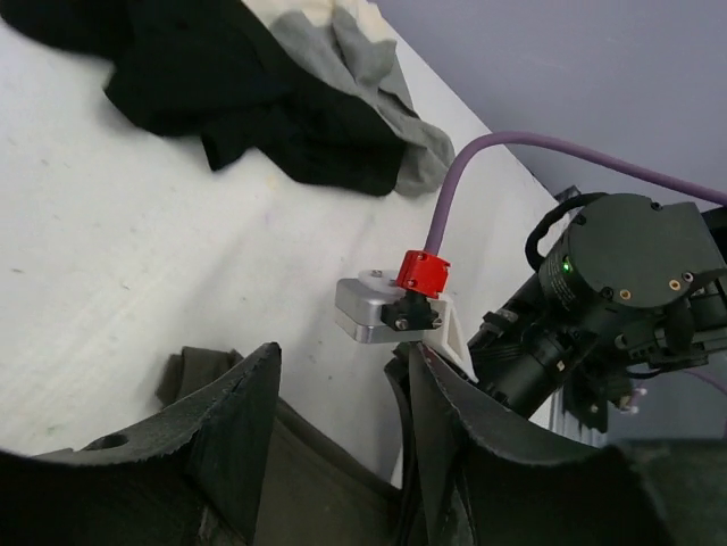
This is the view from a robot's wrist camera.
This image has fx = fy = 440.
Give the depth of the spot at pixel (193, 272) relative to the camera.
288mm
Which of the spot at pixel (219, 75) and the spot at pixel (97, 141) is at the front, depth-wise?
the spot at pixel (97, 141)
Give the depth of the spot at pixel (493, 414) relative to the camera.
87mm
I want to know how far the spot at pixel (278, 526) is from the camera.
257mm
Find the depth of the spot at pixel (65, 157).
266mm
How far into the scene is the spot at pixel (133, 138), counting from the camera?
297mm
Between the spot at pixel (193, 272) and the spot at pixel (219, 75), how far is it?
152mm
